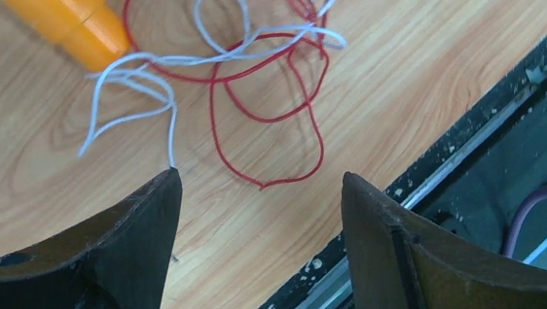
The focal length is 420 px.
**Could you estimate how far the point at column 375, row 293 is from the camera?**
around 10.7 centimetres

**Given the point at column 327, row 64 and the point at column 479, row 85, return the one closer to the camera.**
the point at column 327, row 64

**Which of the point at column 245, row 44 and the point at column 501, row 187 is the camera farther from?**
the point at column 501, row 187

